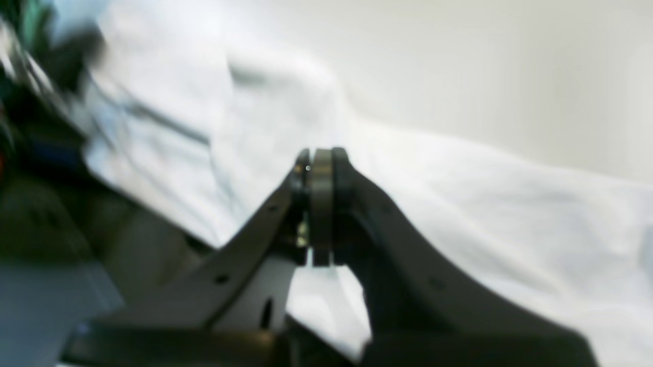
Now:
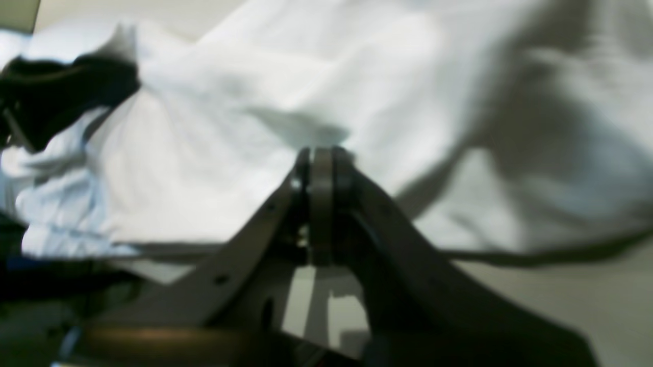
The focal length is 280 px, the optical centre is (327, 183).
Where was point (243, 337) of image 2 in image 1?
on the gripper
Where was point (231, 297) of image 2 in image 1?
on the gripper
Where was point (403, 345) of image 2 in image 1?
on the gripper
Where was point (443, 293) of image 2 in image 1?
on the gripper
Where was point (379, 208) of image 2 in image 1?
on the gripper
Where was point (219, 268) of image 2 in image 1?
on the gripper
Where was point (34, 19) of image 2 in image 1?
out of view
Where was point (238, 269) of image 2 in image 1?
on the gripper
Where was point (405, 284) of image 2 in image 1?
on the gripper
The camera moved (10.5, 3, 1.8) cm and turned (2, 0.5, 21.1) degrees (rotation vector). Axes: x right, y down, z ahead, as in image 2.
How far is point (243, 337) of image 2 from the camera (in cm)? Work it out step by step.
In image 1: it moves with the camera, so can't triangulate
Depth ≈ 4.0 cm
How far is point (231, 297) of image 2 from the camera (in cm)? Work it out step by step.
In image 1: it moves with the camera, so can't triangulate
Depth ≈ 5.4 cm
